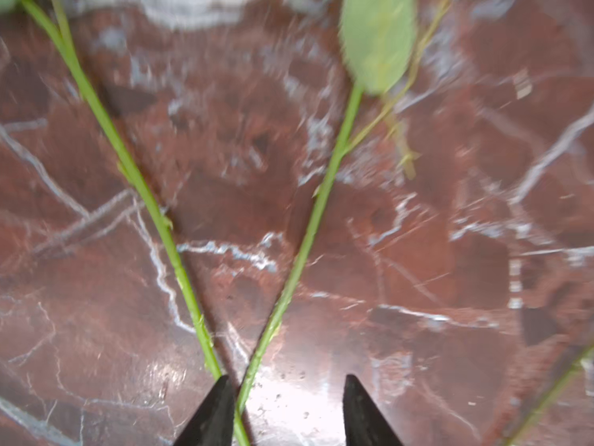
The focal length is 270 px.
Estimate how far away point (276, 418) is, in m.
0.154
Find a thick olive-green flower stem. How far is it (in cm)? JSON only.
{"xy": [340, 148], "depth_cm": 13.3}
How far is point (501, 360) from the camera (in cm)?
16.0
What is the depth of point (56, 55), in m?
0.124
